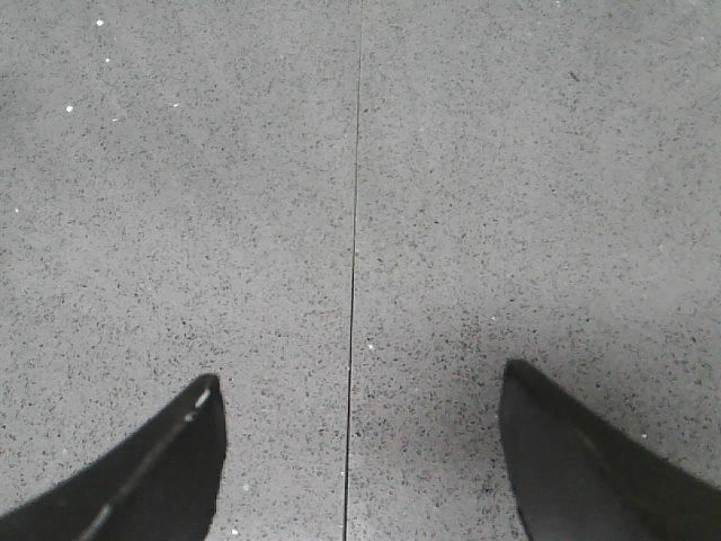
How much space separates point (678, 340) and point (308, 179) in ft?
0.902

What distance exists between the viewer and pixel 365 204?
413mm

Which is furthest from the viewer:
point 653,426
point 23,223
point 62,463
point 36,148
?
point 36,148

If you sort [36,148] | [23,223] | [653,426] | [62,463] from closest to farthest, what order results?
[653,426] → [62,463] → [23,223] → [36,148]

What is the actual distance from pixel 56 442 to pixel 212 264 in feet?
0.505

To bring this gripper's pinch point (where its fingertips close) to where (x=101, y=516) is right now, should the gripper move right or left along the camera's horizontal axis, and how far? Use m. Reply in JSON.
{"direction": "left", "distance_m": 0.033}

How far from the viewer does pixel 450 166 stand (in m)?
0.418

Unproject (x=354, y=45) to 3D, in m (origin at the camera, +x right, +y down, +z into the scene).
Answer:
(-0.002, -0.180, 0.474)

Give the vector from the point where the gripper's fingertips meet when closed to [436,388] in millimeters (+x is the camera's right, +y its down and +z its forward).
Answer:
(48, 52, 239)

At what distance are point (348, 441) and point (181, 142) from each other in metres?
0.272

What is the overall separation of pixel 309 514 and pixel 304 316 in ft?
0.407

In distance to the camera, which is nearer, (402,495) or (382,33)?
(402,495)

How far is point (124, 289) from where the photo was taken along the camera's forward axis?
1.342ft

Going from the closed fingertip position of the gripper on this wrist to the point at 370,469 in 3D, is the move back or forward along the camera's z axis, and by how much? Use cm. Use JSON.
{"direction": "forward", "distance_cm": 22.5}

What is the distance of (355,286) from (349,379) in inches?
2.52

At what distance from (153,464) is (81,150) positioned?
448 mm

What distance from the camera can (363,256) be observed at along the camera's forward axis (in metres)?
0.397

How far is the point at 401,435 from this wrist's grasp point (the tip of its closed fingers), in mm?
245

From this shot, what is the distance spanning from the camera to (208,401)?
0.101 m

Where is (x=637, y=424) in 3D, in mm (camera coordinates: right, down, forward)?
(167, 100, 334)

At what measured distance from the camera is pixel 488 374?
0.355 meters

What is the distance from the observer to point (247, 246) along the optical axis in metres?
0.411

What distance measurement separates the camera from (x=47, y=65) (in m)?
0.506

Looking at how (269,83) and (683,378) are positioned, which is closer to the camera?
(683,378)

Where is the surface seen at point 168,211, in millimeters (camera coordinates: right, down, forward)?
(-146, -36, 431)

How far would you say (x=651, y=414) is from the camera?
33.5 centimetres

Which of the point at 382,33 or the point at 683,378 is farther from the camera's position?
the point at 382,33
